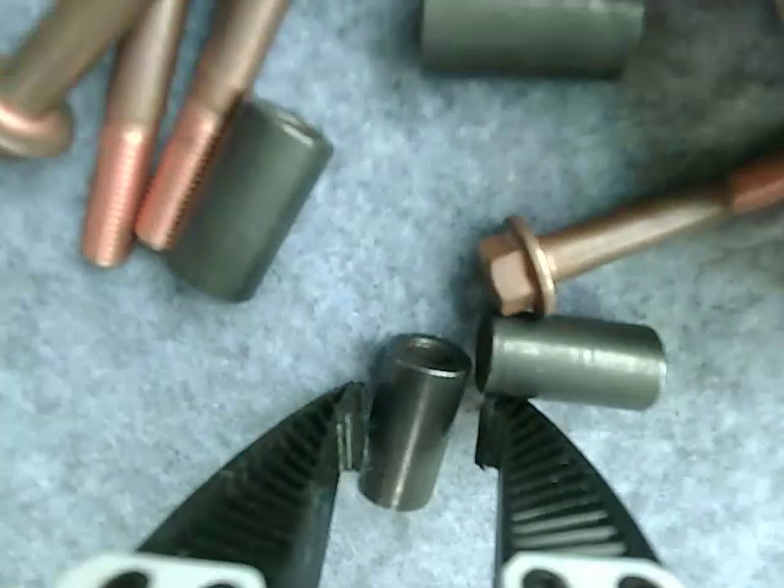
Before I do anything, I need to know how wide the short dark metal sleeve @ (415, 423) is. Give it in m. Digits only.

0.017

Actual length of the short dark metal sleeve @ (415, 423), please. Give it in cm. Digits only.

3.7

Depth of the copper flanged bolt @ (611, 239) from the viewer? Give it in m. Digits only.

0.103

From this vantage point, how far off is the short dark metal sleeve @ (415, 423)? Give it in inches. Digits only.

4.3

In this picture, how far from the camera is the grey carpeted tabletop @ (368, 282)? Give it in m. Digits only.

0.116

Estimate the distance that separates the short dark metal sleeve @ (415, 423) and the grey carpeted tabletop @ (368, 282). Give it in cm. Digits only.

3.1

